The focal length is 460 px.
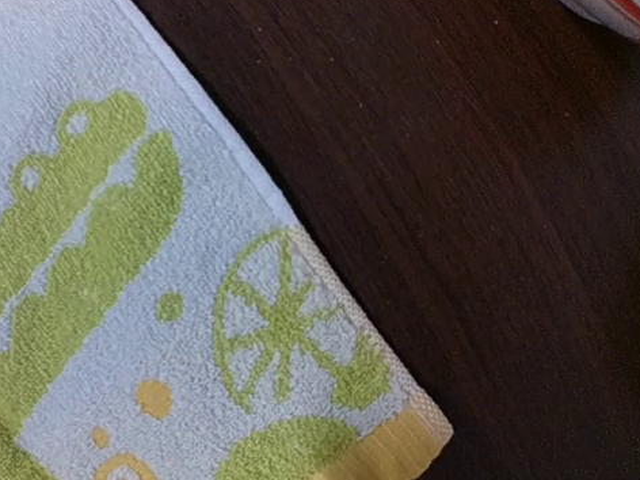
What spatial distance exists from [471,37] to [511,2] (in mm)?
23

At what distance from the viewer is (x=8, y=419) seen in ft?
0.40

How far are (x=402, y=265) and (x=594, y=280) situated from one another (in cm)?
6.4

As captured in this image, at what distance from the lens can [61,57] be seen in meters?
0.12

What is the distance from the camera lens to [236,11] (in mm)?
127

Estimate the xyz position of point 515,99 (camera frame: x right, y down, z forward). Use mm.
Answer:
(60, -43, 128)

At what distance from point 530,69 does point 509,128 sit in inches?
0.89

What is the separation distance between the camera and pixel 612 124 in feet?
0.42

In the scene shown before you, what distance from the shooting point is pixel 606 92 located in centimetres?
12.9

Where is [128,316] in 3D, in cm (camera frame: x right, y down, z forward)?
(-5.5, 2.2, 12.3)

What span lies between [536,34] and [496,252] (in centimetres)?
7.3

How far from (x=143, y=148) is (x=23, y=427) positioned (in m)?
0.10

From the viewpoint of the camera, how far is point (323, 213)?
12.6cm

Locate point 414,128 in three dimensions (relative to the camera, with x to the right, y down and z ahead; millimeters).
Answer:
(27, -32, 127)

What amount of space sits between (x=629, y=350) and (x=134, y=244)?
15.9 centimetres

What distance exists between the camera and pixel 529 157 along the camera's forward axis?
12.7 cm

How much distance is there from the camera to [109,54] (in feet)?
0.41

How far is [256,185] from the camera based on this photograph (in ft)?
0.41
